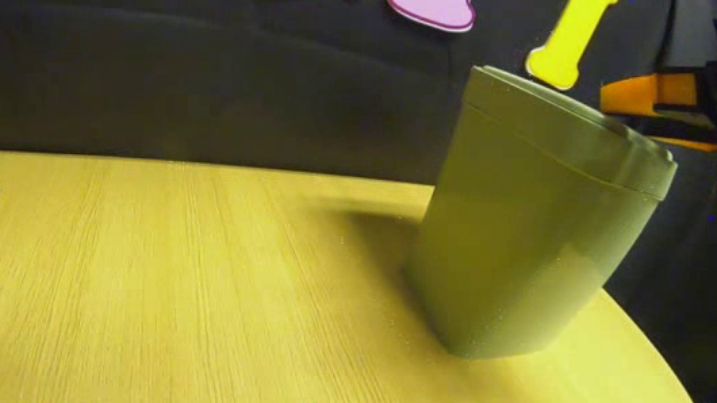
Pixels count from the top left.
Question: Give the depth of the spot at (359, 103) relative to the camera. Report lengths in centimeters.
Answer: About 63.8 cm.

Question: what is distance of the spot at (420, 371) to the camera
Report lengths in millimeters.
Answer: It's roughly 407 mm from the lens.

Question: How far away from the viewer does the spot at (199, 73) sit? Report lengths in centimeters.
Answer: The spot at (199, 73) sits about 51.7 cm away.

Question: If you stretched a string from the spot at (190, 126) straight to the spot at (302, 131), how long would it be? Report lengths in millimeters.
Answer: They're about 167 mm apart.

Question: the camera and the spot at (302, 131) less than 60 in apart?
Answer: Yes.

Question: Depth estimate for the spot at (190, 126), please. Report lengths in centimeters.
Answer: It's 56.6 cm away.

